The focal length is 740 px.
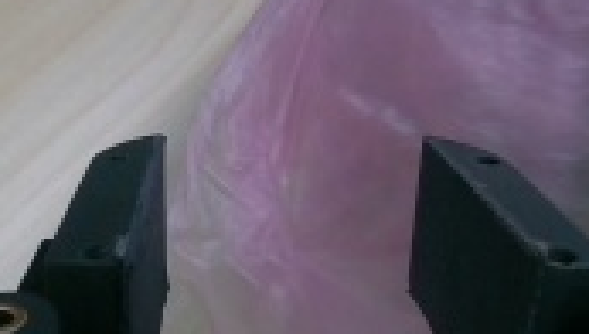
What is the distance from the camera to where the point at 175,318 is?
0.882 ft

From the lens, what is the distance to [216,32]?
0.37 metres

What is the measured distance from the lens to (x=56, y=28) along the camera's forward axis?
0.35 metres

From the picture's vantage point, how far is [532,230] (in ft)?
0.27

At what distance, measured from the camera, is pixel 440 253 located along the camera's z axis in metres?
0.10

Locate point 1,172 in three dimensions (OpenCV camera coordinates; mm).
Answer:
(-120, 2, 293)

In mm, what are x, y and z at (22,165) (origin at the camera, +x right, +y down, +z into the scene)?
(-113, -1, 297)

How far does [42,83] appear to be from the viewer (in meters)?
0.33

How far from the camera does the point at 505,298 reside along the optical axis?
8.2 centimetres

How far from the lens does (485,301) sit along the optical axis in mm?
87

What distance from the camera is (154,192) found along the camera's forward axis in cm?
9.4
